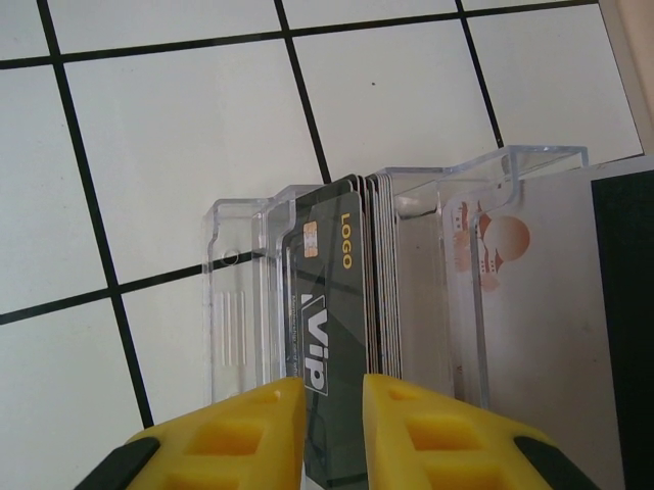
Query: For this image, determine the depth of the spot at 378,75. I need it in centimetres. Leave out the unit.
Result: 20.2
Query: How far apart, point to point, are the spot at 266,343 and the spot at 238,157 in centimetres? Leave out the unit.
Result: 8.3
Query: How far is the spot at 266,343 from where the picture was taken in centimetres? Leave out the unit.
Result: 17.3
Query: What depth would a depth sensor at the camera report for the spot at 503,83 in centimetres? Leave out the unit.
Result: 22.1
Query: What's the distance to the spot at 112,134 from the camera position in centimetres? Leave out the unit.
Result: 16.8
